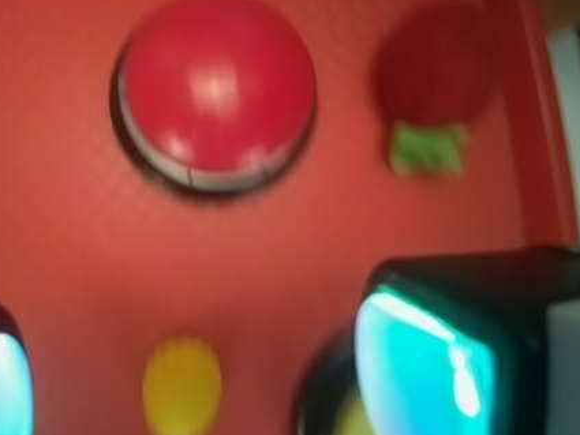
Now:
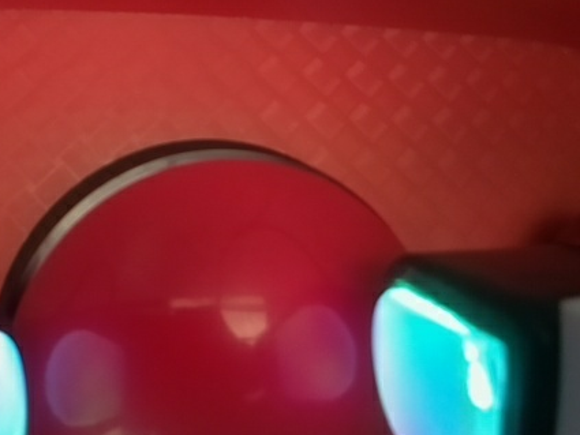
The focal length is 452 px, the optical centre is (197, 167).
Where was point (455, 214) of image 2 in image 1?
[342, 38]
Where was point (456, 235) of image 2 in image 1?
[344, 48]
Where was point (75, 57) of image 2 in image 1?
out of view
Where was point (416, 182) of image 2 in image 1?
[319, 22]
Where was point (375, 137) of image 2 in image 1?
[295, 1]
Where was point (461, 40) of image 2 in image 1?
out of view
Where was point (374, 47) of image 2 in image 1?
out of view
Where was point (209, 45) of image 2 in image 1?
out of view
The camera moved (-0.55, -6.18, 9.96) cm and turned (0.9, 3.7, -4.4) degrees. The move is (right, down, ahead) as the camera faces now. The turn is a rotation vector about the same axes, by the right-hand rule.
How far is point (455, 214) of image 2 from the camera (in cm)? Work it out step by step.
Same point in image 1: (342, 38)
Lens distortion: too large to triangulate
Estimated depth ≈ 10.6 cm
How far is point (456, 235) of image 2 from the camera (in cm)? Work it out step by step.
Same point in image 1: (344, 48)
Lens distortion: too large to triangulate
Estimated depth ≈ 10.6 cm
